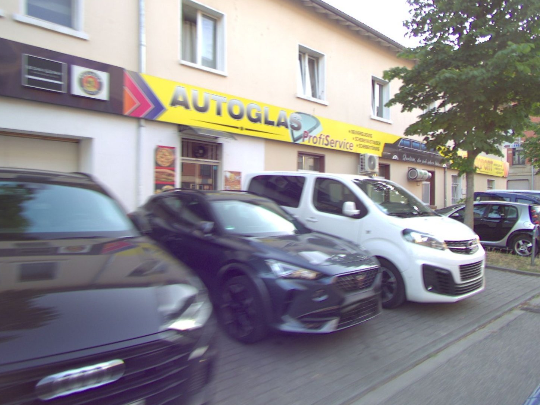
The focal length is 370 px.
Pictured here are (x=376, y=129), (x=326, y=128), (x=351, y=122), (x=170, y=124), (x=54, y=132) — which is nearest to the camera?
(x=54, y=132)

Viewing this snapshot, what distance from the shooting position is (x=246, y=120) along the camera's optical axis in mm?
10657

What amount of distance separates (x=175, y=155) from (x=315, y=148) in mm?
5437

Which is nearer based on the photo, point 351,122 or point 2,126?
point 2,126

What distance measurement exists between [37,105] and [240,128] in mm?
5043

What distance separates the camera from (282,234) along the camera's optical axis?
4465mm

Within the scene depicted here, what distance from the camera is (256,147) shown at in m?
11.2

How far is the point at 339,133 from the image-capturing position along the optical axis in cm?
1352

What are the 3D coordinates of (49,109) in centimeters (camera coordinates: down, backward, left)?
(-183, -737, 451)

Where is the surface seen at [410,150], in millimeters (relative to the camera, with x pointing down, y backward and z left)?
(-2264, -16949, -6316)

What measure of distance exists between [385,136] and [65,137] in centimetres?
1205

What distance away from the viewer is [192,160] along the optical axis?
9.98 metres

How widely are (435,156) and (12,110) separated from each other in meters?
17.5

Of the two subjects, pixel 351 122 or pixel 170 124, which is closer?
pixel 170 124

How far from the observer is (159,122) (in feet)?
29.7

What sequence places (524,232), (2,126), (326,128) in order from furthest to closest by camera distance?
(326,128)
(524,232)
(2,126)

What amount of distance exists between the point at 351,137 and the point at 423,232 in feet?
31.3

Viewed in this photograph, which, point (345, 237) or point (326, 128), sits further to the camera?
point (326, 128)

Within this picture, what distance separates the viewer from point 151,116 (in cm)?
871

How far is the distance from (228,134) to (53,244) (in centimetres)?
744

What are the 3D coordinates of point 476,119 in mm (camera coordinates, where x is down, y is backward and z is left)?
(-2135, -10153, -5533)

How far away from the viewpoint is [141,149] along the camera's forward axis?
8628mm

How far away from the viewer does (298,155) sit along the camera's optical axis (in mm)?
12448
